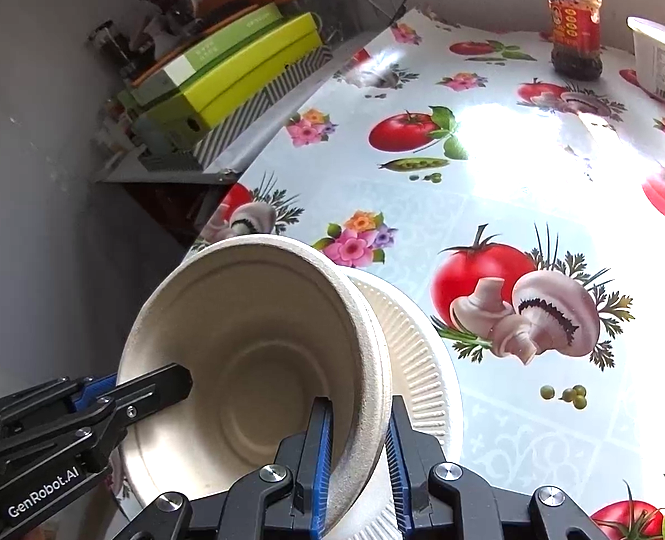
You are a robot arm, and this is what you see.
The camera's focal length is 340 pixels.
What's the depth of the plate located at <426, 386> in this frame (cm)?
around 13.6cm
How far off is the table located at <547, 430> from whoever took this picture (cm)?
around 12.1cm
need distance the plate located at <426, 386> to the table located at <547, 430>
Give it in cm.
around 6.6cm
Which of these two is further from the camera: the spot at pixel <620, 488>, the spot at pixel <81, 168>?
the spot at pixel <81, 168>
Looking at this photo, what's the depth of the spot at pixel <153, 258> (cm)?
around 101.0cm
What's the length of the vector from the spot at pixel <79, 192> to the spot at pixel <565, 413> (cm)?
around 109.8cm
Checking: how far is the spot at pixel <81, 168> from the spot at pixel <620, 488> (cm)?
around 115.1cm
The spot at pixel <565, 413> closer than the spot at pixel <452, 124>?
yep
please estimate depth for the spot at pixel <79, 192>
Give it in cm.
around 76.0cm
